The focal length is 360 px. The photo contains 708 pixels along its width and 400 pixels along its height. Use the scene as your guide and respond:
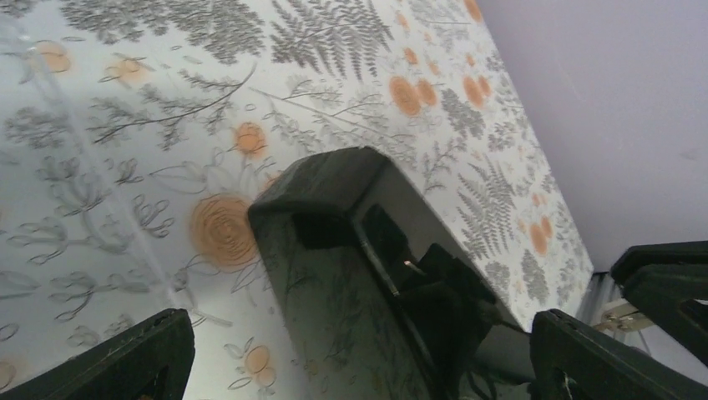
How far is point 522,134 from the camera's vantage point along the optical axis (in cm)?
50.5

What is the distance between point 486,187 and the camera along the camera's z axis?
0.387 meters

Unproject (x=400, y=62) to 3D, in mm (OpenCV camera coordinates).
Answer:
(43, -130, 345)

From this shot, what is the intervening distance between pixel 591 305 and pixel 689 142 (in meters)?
0.256

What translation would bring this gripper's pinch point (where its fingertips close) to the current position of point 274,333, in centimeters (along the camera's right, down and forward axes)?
(-4.3, 3.5, 9.0)

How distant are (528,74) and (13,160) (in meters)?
0.626

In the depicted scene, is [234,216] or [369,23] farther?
[369,23]

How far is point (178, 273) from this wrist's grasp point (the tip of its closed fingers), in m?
0.106

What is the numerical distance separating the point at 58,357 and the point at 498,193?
0.389 metres

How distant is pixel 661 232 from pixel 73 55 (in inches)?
27.58

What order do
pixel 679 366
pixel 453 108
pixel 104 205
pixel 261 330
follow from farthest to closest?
pixel 679 366 → pixel 453 108 → pixel 261 330 → pixel 104 205

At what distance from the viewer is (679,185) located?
50.3 cm

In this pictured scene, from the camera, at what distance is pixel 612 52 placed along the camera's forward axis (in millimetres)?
503

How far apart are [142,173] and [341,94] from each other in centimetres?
15.6

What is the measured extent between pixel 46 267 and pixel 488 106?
17.71 inches

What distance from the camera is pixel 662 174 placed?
1.673 feet

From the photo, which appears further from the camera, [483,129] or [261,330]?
[483,129]

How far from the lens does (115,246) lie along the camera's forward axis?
0.150 metres

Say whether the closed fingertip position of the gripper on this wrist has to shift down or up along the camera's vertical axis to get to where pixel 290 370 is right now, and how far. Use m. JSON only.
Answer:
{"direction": "down", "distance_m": 0.054}

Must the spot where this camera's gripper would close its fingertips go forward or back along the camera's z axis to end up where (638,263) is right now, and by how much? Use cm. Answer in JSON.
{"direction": "forward", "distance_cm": 3.2}

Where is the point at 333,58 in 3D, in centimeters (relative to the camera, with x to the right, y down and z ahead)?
(-1.7, -10.9, 28.0)

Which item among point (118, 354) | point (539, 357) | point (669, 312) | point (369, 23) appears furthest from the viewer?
point (369, 23)

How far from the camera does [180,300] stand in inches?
6.31

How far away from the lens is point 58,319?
0.131 metres

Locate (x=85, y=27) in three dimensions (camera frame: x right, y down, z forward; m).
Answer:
(-0.126, -0.080, 0.167)

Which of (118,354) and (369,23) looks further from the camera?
(369,23)

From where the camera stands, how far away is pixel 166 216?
0.167 m
